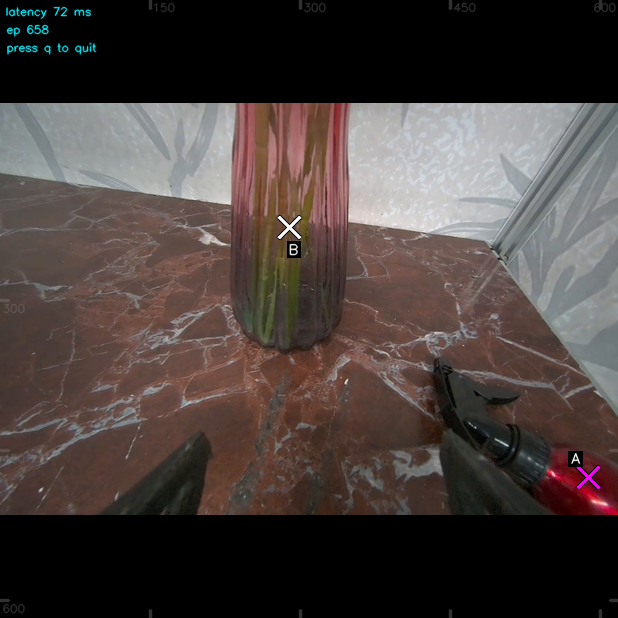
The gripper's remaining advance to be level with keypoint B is nine centimetres.
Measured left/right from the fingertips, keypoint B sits two centimetres left.
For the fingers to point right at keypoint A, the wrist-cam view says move down.
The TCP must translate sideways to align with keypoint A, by sixteen centimetres right.
